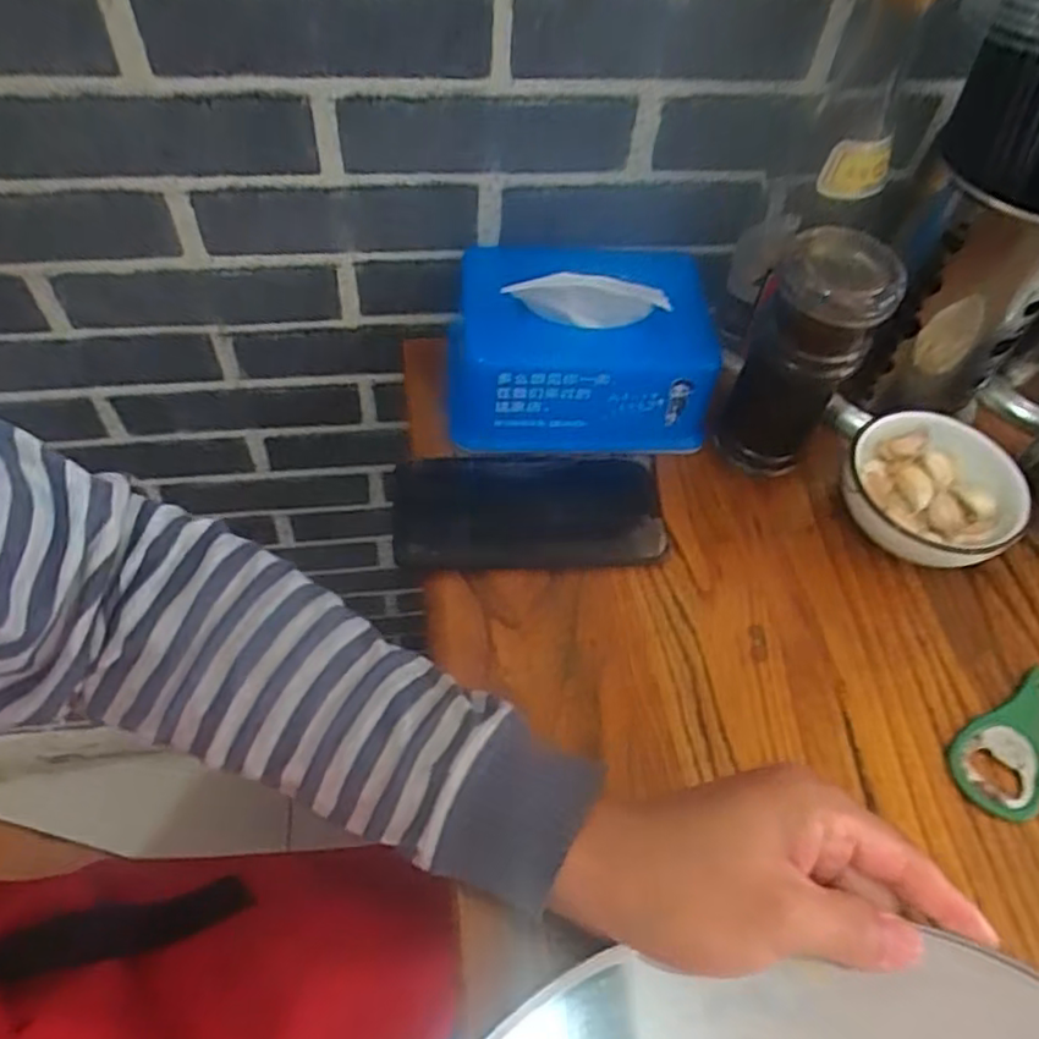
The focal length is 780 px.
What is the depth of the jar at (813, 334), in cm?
44.5
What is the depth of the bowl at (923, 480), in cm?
45.5
